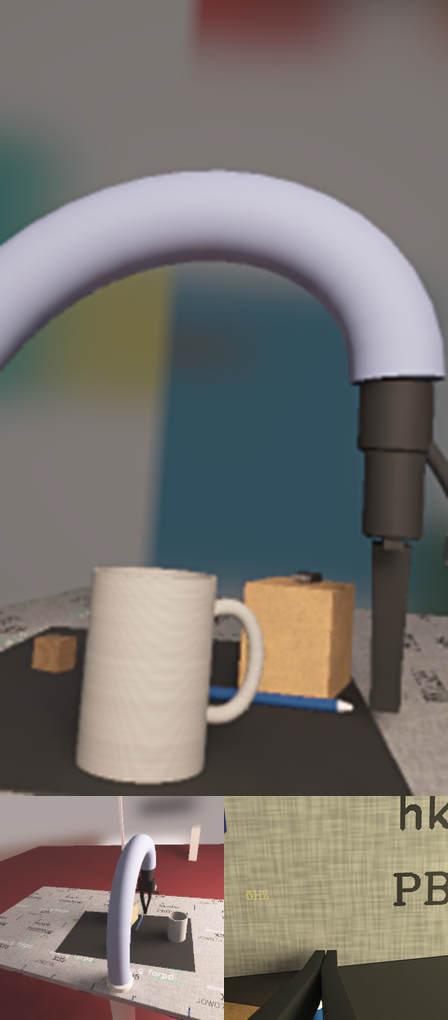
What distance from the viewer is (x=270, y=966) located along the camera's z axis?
130 mm

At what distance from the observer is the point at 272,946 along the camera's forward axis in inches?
5.04

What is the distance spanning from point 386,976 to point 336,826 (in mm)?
119

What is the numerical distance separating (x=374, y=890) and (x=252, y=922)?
0.10 meters

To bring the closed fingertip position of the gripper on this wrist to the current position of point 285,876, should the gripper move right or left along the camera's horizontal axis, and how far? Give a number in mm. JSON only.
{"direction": "left", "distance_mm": 30}

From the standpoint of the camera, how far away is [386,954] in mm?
118

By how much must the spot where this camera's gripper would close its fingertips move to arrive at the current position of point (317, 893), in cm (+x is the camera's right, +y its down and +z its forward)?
(-0.7, -5.2, 0.5)

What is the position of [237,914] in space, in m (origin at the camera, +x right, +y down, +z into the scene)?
(-0.075, 0.005, 0.128)

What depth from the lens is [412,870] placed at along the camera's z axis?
0.11m

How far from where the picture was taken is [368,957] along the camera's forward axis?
120 millimetres

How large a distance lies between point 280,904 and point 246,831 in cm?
5.8

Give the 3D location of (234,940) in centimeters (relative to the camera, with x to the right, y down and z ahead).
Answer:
(-7.9, 2.5, 13.1)

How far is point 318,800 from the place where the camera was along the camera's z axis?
11.2 centimetres

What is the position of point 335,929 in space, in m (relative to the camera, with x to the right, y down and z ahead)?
(0.000, 0.016, 0.121)

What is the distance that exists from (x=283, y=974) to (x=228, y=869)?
0.297 feet

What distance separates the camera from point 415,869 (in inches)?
4.28

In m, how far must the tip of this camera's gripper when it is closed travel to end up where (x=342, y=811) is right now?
0.11

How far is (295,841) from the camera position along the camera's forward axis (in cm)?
11.7

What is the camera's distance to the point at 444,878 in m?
0.11

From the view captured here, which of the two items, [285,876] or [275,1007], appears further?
[285,876]

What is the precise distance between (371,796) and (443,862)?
6.9 cm

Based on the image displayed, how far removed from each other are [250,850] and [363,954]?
0.12m

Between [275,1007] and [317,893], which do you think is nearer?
[275,1007]

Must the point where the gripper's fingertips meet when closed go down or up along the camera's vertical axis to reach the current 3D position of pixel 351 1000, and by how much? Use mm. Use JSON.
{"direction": "down", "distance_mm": 33}
